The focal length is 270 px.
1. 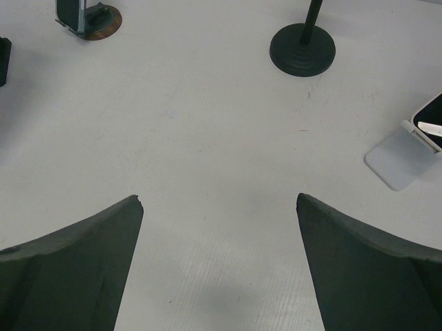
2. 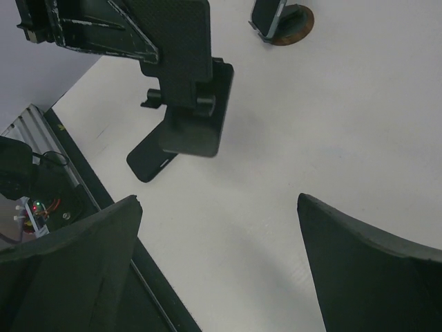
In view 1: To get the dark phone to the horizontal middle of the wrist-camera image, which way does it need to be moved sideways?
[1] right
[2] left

2

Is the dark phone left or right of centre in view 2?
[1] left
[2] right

1

